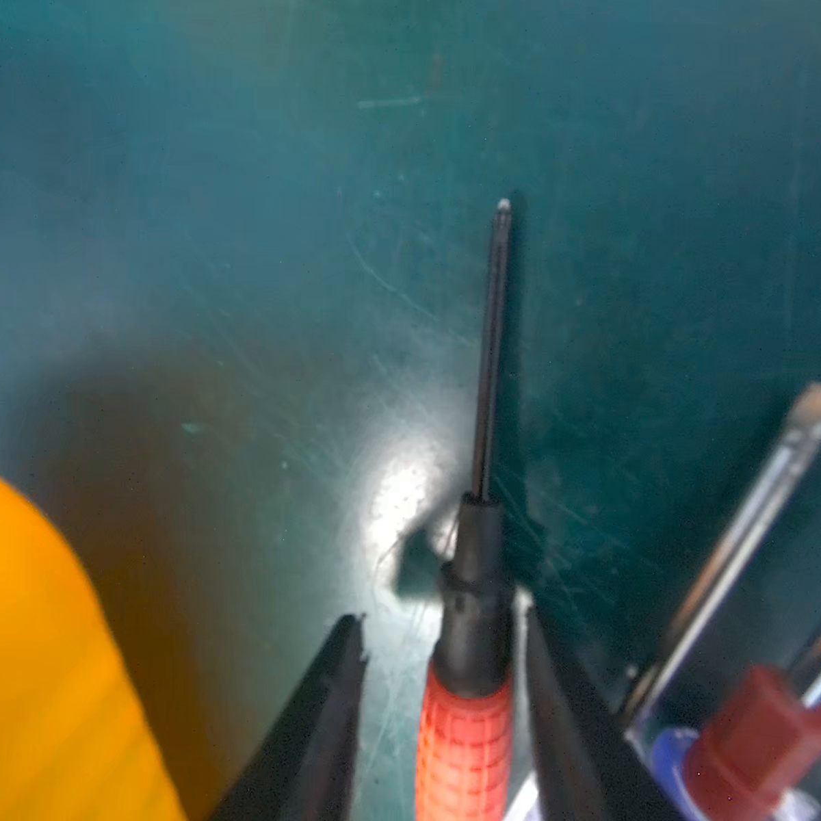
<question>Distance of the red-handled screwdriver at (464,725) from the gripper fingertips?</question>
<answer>roughly 12 millimetres</answer>
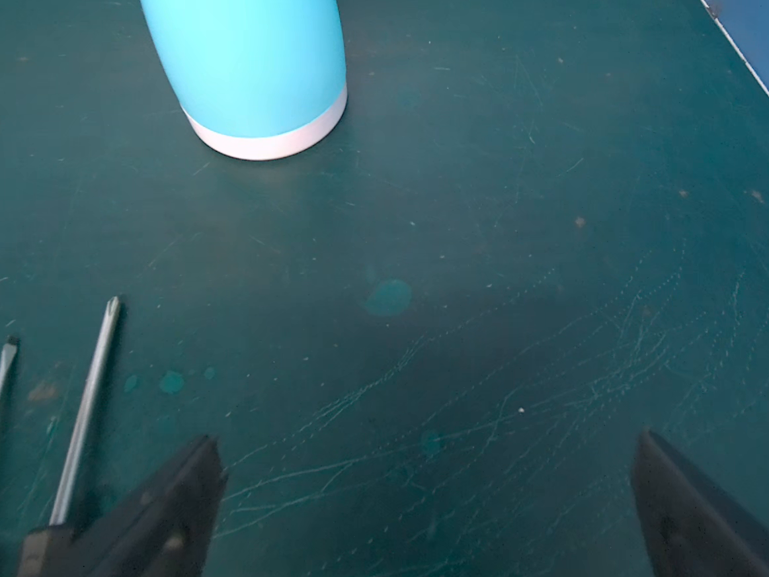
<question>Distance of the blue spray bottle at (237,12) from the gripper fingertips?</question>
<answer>roughly 164 millimetres</answer>
